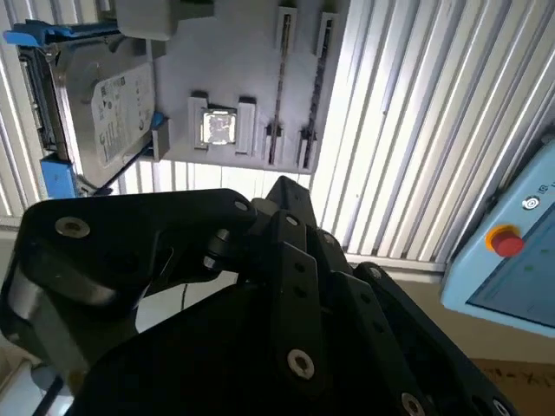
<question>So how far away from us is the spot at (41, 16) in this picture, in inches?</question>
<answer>approximately 12.1 in</answer>
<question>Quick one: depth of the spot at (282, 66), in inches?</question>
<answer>approximately 12.5 in</answer>
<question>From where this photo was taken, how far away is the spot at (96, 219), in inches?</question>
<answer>approximately 3.1 in</answer>
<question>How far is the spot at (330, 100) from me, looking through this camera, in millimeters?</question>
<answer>approximately 341 mm</answer>
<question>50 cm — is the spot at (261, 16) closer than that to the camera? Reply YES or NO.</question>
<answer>YES</answer>
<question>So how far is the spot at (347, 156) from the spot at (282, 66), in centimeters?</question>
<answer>approximately 11.9 cm</answer>
